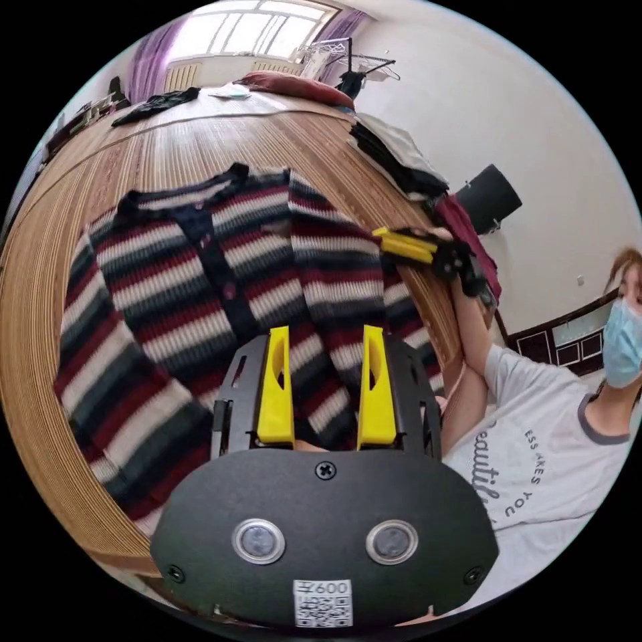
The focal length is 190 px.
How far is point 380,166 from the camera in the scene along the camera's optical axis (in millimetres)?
585

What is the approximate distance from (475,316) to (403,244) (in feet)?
1.148

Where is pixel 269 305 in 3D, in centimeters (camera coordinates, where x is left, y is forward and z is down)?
(9.5, 32.3, -3.7)

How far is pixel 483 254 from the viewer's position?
753mm

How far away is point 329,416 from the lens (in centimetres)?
31.3

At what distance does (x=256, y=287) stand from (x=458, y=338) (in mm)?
605

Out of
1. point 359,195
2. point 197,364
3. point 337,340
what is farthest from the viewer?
point 359,195

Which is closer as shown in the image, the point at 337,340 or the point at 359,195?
the point at 337,340

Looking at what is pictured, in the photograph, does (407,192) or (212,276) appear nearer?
(212,276)

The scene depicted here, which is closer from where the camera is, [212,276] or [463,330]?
[212,276]

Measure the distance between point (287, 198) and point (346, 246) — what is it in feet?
0.642

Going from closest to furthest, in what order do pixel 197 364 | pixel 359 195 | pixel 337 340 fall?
pixel 197 364, pixel 337 340, pixel 359 195

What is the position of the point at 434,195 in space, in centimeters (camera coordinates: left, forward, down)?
(-53.9, 68.9, -63.2)

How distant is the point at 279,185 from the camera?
40.7cm

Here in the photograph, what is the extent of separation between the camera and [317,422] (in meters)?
0.303

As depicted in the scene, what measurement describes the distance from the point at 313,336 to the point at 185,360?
21.9 cm

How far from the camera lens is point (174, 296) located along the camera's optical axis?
0.253 meters

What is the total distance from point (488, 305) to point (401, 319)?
59.1 centimetres

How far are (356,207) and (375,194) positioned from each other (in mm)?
118

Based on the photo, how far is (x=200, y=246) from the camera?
290mm

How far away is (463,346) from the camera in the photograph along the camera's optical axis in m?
0.528

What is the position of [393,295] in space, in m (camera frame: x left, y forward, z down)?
(-0.174, 0.443, -0.076)

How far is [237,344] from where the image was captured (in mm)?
280
